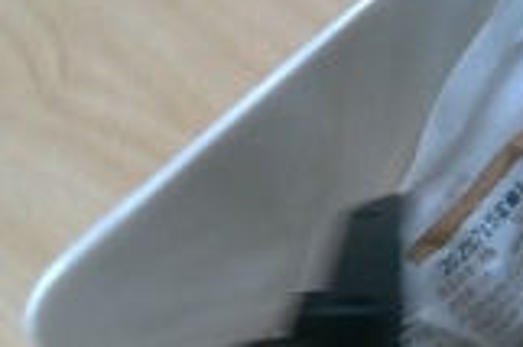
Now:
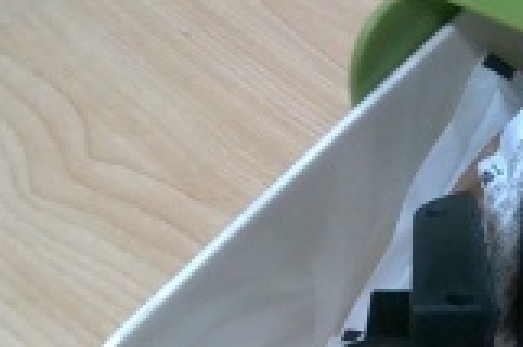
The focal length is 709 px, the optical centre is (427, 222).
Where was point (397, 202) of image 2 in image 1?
[424, 112]
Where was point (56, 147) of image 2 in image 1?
[28, 69]
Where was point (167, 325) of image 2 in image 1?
[134, 247]
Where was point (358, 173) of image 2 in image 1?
[382, 68]
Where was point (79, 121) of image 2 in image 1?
[54, 42]
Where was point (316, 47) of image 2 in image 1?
out of view
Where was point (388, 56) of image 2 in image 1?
out of view
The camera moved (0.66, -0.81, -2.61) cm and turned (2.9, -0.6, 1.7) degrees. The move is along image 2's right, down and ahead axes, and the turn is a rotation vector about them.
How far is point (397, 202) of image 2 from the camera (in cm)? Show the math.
Same point in image 1: (424, 112)
Lens distortion: small
Without the rotation = (424, 112) rotated by (-2.9, 0.6, -1.7) degrees = (429, 149)
Disparity in y = 149 - 202 = -53 px
Pixels from centre = 149 - 222 = -73 px
Depth = (focal length * move down - pixels from centre * move ahead) / disparity = (709 * (-0.81) - (-73) * (-2.61)) / (-53) = (-574.29 - 190.53) / (-53) = -764.82 / (-53) = 14.4 cm
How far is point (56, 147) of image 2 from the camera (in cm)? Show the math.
Same point in image 1: (28, 69)
Lens distortion: small
Without the rotation = (28, 69) rotated by (-2.9, 0.6, -1.7) degrees = (38, 119)
Disparity in y = 119 - 147 = -28 px
Pixels from centre = 119 - 222 = -103 px
Depth = (focal length * move down - pixels from centre * move ahead) / disparity = (709 * (-0.81) - (-103) * (-2.61)) / (-28) = (-574.29 - 268.83) / (-28) = -843.12 / (-28) = 30.1 cm
